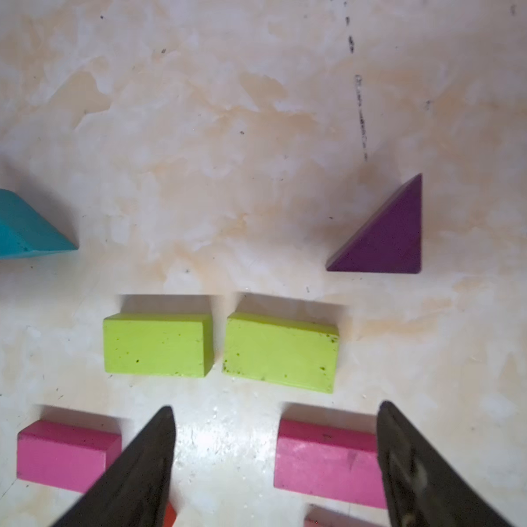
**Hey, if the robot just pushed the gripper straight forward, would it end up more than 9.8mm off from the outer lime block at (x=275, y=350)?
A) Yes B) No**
A

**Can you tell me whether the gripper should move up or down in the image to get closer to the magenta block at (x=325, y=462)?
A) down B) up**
A

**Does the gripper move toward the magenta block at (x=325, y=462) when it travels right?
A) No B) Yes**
B

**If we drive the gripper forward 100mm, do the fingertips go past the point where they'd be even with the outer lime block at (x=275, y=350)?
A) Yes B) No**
A

